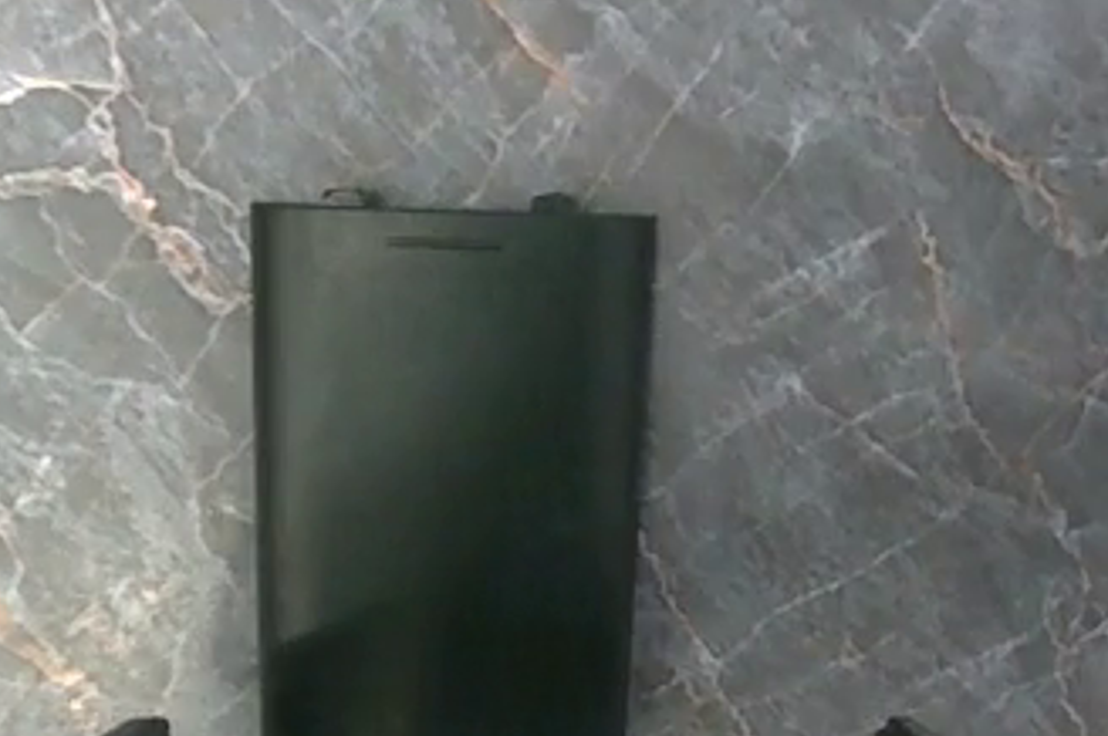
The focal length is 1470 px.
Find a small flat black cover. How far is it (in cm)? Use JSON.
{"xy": [450, 545], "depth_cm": 14.7}
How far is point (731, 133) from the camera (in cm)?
14.0
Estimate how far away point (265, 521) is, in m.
0.149
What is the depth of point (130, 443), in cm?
15.4
